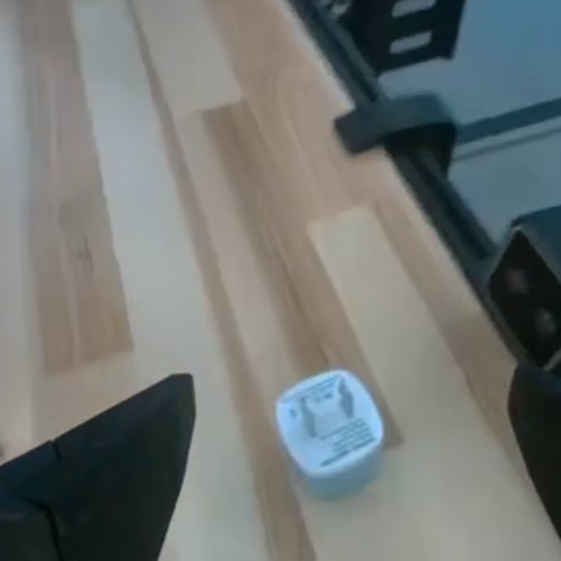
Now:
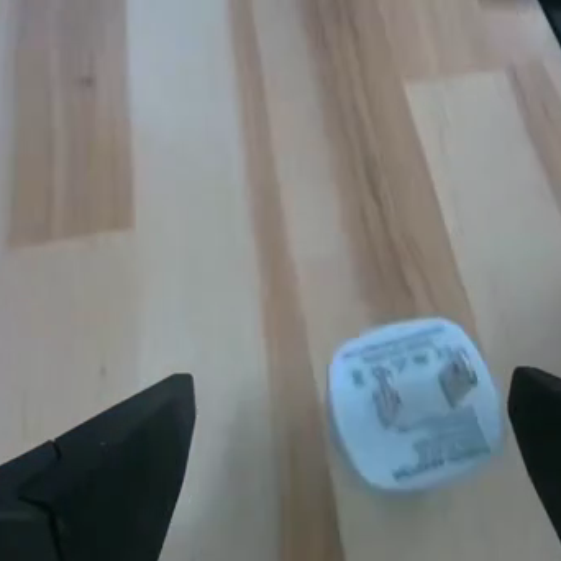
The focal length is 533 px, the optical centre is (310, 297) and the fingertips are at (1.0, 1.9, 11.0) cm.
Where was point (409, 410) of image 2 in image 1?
[325, 425]
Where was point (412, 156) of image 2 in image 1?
[317, 272]
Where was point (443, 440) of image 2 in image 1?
[348, 439]
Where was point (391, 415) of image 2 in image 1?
[315, 429]
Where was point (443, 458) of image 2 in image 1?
[349, 449]
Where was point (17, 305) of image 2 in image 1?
[58, 414]
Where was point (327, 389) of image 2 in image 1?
[277, 422]
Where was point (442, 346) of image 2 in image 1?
[339, 385]
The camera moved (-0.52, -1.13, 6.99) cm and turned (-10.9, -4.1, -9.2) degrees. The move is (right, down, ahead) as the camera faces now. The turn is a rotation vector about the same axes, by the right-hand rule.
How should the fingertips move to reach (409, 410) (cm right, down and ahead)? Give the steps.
Match in image 1: (325, 425)
Lens distortion: small
Corrected for the turn = (325, 425) rotated by (10.9, 4.1, 9.2) degrees = (350, 326)
Parallax in y = 326 - 410 = -84 px
Pixels from centre = 326 - 297 = 29 px
Depth = (focal length * move down - pixels from centre * move ahead) / parallax = (533 * (-1.13) - 29 * 6.99) / (-84) = (-602.29 - 202.71) / (-84) = -805 / (-84) = 9.6 cm
Right of the camera = (x - centre x) * depth / focal length = (409 - 310) * 9.6 / 533 = 1.8 cm
Down from the camera = (y - centre y) * depth / focal length = (410 - 297) * 9.6 / 533 = 2.0 cm
From the fingertips = (right, down, depth) - fingertips = (1.8, 2.0, 9.6) - (1.0, 1.9, 11.0) = (0.8, 0.1, -1.4) cm
Would the fingertips close on that exact spot? yes
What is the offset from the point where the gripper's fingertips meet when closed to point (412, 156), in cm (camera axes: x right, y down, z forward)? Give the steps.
Match in image 1: (317, 272)
Lens distortion: small
Corrected for the turn = (317, 272) rotated by (10.9, 4.1, 9.2) degrees = (368, 173)
Parallax in x = 368 - 412 = -44 px
Pixels from centre = 368 - 310 = 58 px
Depth = (focal length * move right - pixels from centre * move ahead) / parallax = (533 * (-0.52) - 58 * 6.99) / (-44) = (-277.16 - 405.42) / (-44) = -682.58 / (-44) = 15.5 cm
Right of the camera = (x - centre x) * depth / focal length = (412 - 310) * 15.5 / 533 = 3.0 cm
Down from the camera = (y - centre y) * depth / focal length = (156 - 297) * 15.5 / 533 = -4.1 cm
From the fingertips = (right, down, depth) - fingertips = (3.0, -4.1, 15.5) - (1.0, 1.9, 11.0) = (2.0, -6.0, 4.5) cm
Would the fingertips close on that exact spot? no
